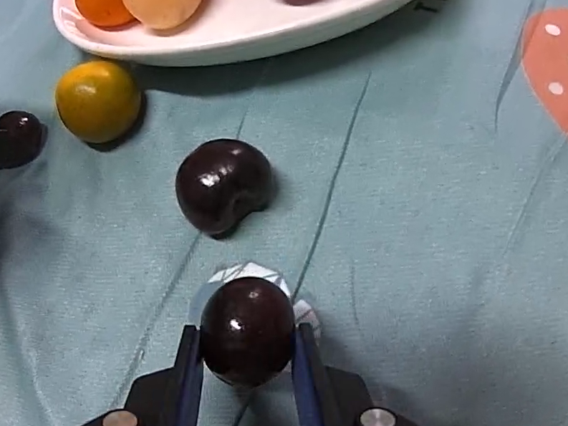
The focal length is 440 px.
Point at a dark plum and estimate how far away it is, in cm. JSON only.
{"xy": [246, 323], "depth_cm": 11.0}
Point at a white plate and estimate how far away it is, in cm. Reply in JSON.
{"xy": [241, 22], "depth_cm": 20.8}
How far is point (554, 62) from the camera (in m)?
0.157
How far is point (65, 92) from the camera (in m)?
0.181
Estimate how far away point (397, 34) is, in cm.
18.5
